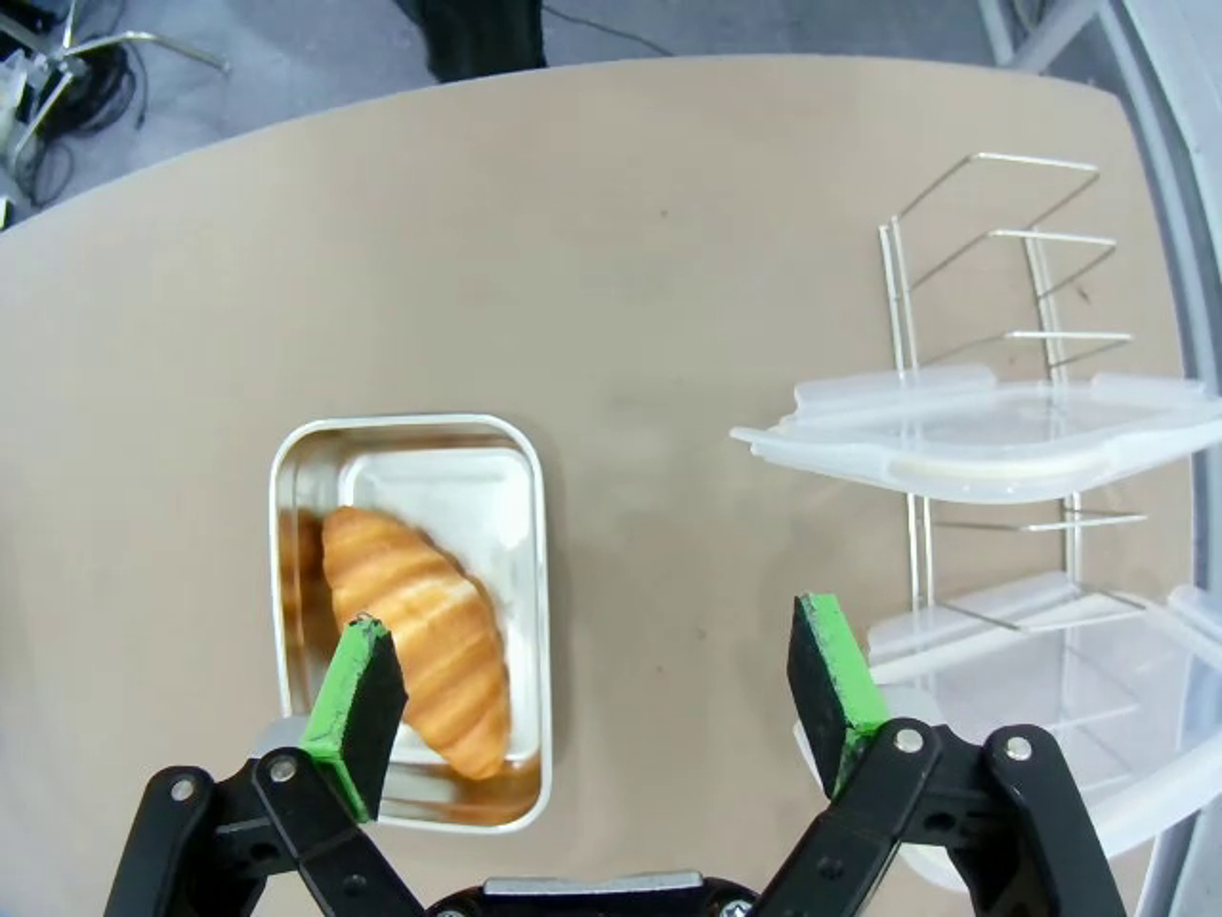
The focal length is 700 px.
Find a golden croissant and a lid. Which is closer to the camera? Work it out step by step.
Golden croissant: pixel (384, 572), depth ≈ 30.6 cm
Lid: pixel (1135, 428), depth ≈ 15.4 cm
Comparison: 15.4 < 30.6
Answer: lid
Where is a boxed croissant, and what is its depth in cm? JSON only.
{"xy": [405, 516], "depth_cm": 34.0}
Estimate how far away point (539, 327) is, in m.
0.338
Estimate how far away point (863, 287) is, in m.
0.325
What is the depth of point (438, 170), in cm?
34.3
